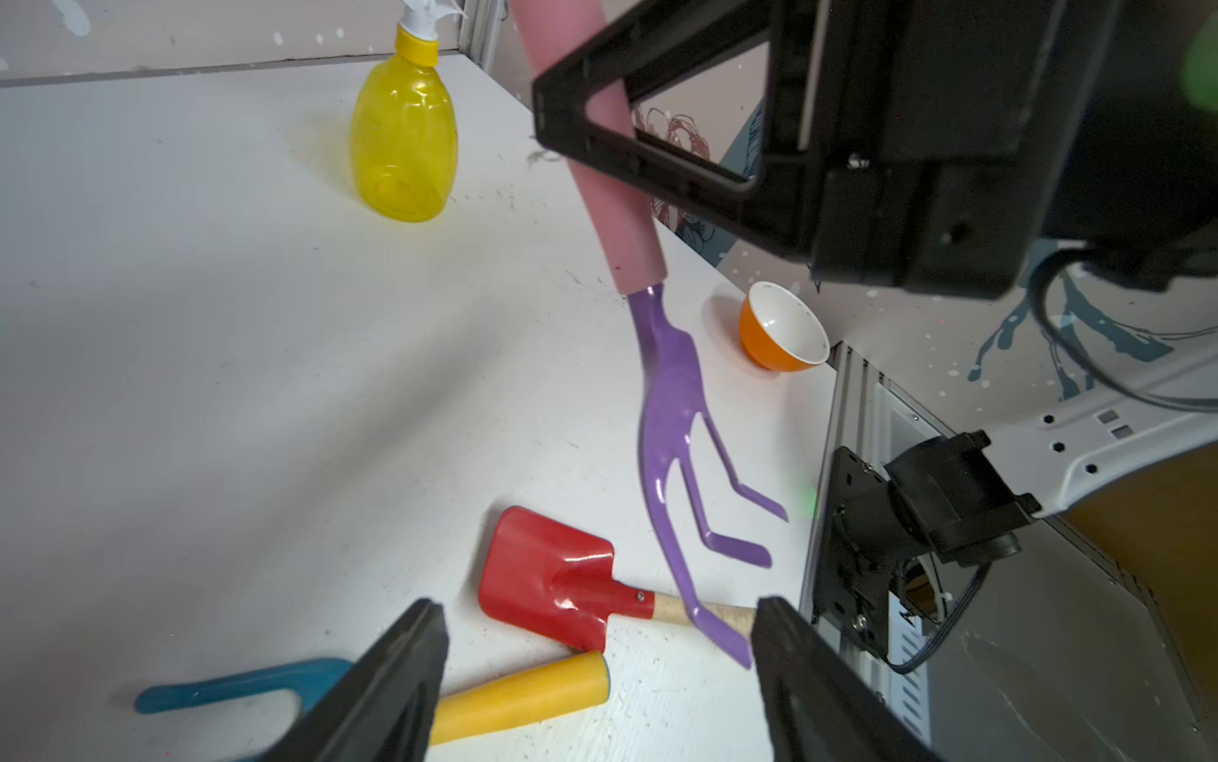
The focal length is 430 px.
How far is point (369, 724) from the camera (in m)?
0.067
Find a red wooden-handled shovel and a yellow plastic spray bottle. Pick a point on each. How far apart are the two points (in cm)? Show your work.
Red wooden-handled shovel: at (547, 588), depth ≈ 27.6 cm
Yellow plastic spray bottle: at (403, 122), depth ≈ 34.5 cm
Offset in the image plane ≈ 34.3 cm
Depth offset = 34.5 − 27.6 = 6.9 cm
Straight-line distance = √(offset in the image plane² + depth offset²) = √(34.3² + 6.9²) = 35.0 cm
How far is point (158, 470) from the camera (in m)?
0.231
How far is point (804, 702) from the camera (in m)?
0.074
